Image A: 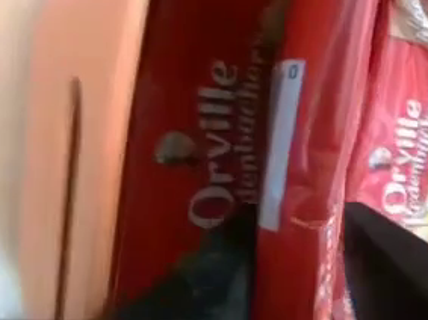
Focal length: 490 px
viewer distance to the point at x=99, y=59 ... 8.7 cm
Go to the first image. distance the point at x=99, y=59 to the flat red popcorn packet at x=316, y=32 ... 3.8 cm
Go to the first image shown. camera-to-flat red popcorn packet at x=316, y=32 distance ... 8.4 cm
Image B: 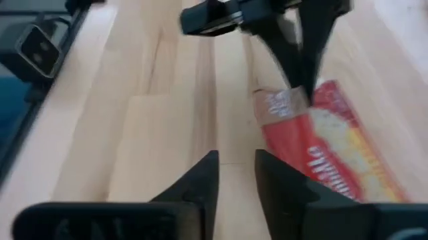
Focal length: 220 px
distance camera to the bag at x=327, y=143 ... 15.7 cm
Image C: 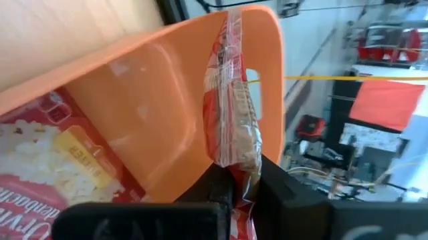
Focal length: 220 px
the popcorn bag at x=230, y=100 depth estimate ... 7.9 cm
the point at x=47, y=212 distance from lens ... 15.8 cm
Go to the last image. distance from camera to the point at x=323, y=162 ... 403.7 cm
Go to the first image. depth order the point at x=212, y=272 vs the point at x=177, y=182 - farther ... the point at x=177, y=182
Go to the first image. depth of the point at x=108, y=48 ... 8.3 cm
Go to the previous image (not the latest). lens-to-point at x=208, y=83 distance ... 24.5 cm
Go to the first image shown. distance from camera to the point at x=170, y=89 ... 13.2 cm
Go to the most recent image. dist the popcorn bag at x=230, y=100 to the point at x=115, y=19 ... 15.3 cm
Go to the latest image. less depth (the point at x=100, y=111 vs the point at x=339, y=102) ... the point at x=100, y=111
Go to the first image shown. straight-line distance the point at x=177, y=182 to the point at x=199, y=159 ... 0.9 cm
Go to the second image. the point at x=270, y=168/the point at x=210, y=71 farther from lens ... the point at x=210, y=71
